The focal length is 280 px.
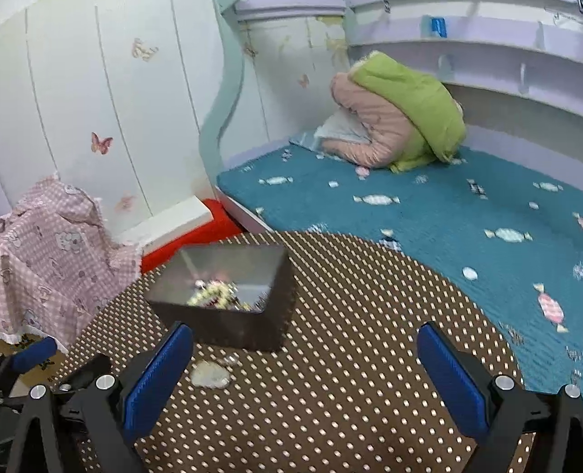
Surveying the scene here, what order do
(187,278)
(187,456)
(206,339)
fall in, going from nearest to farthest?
(187,456)
(206,339)
(187,278)

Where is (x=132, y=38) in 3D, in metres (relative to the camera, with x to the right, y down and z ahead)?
(-0.800, -0.984, 0.954)

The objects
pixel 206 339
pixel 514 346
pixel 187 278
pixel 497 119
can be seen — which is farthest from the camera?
pixel 497 119

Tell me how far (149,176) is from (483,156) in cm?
176.0

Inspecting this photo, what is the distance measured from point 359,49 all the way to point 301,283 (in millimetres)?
1826

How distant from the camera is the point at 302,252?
389 mm

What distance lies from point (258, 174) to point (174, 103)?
1.957 ft

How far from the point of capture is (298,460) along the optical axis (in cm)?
17.0

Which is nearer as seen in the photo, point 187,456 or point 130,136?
point 187,456

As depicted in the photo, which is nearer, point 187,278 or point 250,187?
point 187,278

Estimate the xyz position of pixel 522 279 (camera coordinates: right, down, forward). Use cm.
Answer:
(60.9, 10.9, 54.9)

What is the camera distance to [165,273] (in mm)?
302

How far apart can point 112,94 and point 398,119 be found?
4.426ft

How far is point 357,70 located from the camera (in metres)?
1.126

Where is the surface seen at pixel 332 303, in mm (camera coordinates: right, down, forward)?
(45, 74, 303)

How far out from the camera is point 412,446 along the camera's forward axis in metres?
0.156

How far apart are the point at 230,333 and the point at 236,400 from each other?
6.7 centimetres

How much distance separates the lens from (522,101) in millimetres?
877

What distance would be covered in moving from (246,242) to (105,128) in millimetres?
1211

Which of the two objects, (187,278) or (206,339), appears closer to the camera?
(206,339)

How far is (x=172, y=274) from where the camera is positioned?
1.032ft

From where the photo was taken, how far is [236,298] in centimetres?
32.5

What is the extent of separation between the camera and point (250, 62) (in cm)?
134.0
